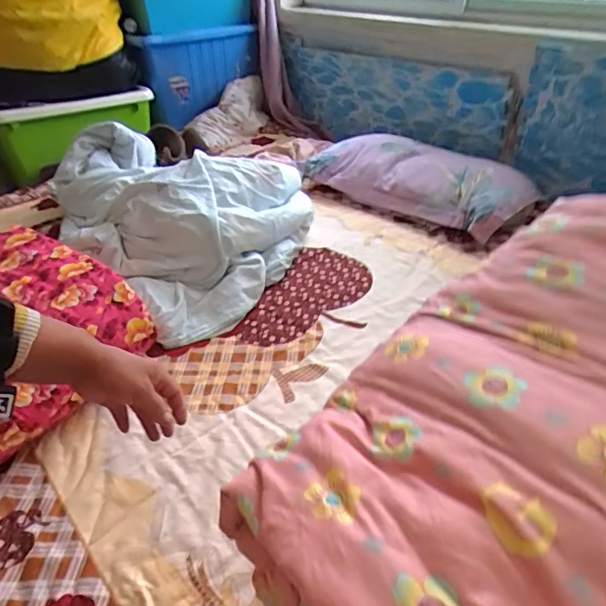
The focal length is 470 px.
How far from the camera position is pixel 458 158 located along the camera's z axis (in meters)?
1.518

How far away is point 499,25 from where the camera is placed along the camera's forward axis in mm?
1621

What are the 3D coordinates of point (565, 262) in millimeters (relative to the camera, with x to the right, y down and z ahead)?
(307, -48, 554)

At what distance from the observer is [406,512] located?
0.390 meters

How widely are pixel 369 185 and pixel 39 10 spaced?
3.878ft

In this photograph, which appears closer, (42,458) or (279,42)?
(42,458)

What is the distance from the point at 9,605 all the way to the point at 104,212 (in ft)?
3.096

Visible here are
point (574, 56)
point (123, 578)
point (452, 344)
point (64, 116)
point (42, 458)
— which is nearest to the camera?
point (452, 344)

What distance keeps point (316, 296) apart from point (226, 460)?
48.2cm

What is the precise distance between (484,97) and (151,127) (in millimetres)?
1229

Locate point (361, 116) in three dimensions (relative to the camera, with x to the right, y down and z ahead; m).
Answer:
(0.243, -0.779, 1.976)

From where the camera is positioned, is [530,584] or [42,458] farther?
[42,458]

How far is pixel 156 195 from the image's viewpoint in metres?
1.139

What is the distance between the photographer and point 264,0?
1.940m

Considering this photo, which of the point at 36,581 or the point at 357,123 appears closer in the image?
the point at 36,581

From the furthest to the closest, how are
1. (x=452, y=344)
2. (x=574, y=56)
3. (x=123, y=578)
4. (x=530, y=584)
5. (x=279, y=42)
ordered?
(x=279, y=42) → (x=574, y=56) → (x=123, y=578) → (x=452, y=344) → (x=530, y=584)

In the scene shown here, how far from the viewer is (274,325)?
1068 millimetres

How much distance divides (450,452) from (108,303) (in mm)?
686

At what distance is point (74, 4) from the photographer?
157.1 centimetres

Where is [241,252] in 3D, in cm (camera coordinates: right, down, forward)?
(-14.8, -12.1, 114.2)

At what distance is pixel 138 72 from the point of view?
1.803 m

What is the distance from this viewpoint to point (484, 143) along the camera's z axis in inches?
70.04

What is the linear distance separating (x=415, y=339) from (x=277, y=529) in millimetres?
253
